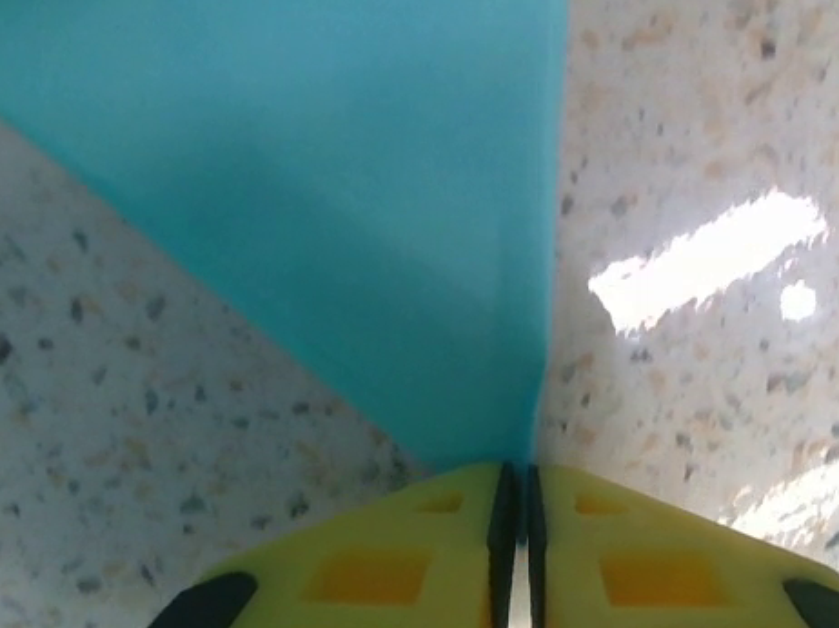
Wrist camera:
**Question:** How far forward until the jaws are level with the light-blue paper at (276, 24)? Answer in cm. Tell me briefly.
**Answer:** Around 0.7 centimetres to go.

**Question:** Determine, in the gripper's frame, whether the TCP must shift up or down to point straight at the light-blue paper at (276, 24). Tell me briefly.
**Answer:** You'd move up.

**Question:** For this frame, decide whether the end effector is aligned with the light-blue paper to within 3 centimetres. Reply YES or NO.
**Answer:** NO.

